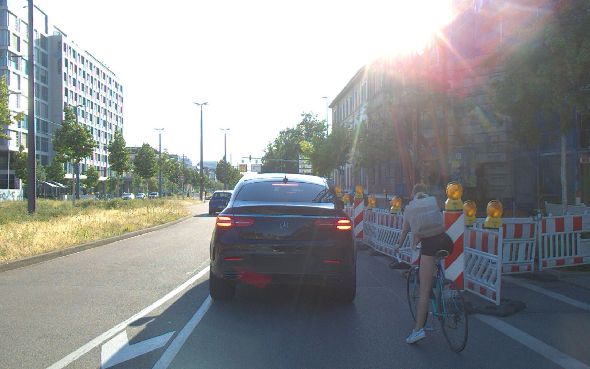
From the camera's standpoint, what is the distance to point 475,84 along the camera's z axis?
16628mm

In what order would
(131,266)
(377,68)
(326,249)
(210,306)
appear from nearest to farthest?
(326,249) → (210,306) → (131,266) → (377,68)

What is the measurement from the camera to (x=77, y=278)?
31.2 ft

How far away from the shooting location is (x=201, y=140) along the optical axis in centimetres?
7349

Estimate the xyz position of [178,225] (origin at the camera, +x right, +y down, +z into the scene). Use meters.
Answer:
(-4.80, 1.63, 23.23)

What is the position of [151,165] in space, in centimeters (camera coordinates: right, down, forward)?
(-1275, -162, 4990)

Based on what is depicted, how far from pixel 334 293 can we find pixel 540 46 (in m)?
7.24

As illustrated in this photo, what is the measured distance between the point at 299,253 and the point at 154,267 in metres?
4.96

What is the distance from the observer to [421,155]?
627 inches

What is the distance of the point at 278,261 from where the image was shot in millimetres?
6900

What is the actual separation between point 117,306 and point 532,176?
14.5 metres

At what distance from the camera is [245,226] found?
6976 millimetres

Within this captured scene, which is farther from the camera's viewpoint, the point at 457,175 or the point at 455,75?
the point at 455,75

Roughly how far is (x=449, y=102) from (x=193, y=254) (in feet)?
26.0

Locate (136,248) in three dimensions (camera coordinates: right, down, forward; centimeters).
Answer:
(-399, 155, 1420)

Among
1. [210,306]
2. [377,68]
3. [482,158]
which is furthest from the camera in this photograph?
[377,68]

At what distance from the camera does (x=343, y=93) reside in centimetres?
6389

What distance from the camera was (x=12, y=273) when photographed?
9.90 m

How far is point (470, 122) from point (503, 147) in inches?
52.9

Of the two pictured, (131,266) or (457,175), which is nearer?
(131,266)

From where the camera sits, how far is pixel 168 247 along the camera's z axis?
14450mm

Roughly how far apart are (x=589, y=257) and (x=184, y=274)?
297 inches

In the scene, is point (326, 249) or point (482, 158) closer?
point (326, 249)
